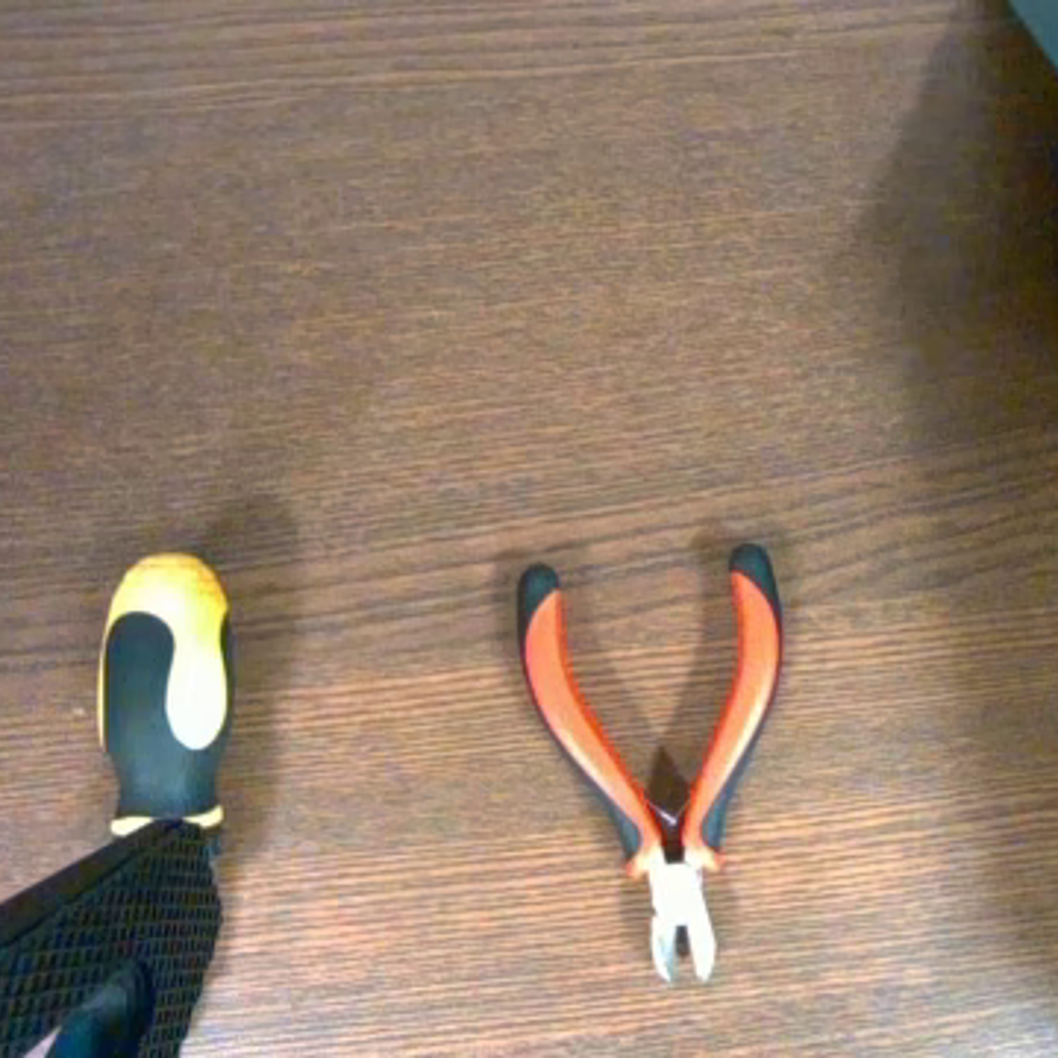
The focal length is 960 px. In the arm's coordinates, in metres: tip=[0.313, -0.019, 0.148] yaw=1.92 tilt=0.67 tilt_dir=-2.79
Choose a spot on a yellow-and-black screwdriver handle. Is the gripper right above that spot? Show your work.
Yellow-and-black screwdriver handle: at (168, 686)
Going straight down, the gripper lands at: (661, 789)
Gap right in the image ≈ -0.115 m
Gap up in the image ≈ 0.024 m
Image right, in the arm's axes = (cos(yaw), sin(yaw)) = (cos(1.92), sin(1.92)) = (-0.342, 0.940)
Image up, in the arm's axes = (-sin(yaw), cos(yaw)) = (-0.940, -0.342)
Move = gap right · image right + gap up · image up = -0.115 · (-0.342, 0.940) + 0.024 · (-0.940, -0.342) = (0.017, -0.116) m
Target = tip + move = (0.313, -0.019) + (0.017, -0.116) = (0.330, -0.135) m
Length of the move = √(0.017² + (-0.116)²) = 0.117 m
Lined up (within 0.02 m)? 0.117 ≥ 0.02, so no
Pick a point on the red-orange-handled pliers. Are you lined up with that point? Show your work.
Red-orange-handled pliers: at (671, 847)
Going straight down, the gripper lands at: (661, 789)
Gap right in the image ≈ 0.003 m
Gap up in the image ≈ -0.014 m
Image right, in the arm's axes = (cos(yaw), sin(yaw)) = (cos(1.92), sin(1.92)) = (-0.342, 0.940)
Image up, in the arm's axes = (-sin(yaw), cos(yaw)) = (-0.940, -0.342)
Move = gap right · image right + gap up · image up = 0.003 · (-0.342, 0.940) + (-0.014) · (-0.940, -0.342) = (0.012, 0.008) m
Target = tip + move = (0.313, -0.019) + (0.012, 0.008) = (0.325, -0.011) m
Length of the move = √(0.012² + 0.008²) = 0.014 m
Lined up (within 0.02 m)? 0.014 < 0.02, so yes
